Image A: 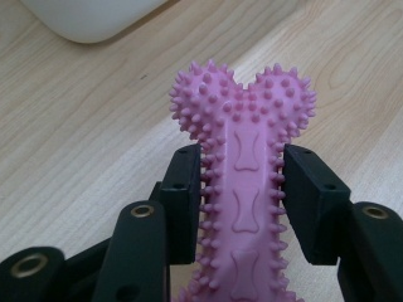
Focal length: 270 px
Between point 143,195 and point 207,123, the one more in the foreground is point 207,123.
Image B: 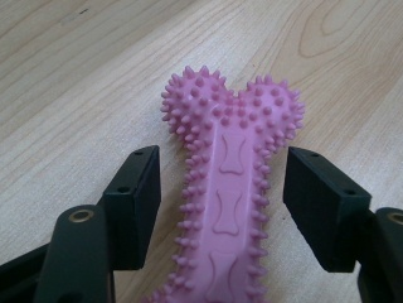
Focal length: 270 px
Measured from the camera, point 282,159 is 126mm away.
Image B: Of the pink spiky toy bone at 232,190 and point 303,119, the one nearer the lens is the pink spiky toy bone at 232,190.
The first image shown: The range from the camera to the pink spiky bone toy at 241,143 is 85mm.
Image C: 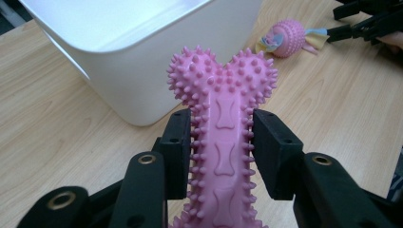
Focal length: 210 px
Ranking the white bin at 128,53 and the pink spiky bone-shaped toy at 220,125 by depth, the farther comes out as the white bin.
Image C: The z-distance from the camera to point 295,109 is 306mm.
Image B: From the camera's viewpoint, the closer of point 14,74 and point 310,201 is point 310,201.
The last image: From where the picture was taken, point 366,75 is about 344mm away.
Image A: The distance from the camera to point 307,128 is 182mm.
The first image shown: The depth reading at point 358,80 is 194mm.
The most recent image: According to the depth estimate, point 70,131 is 270mm from the camera.
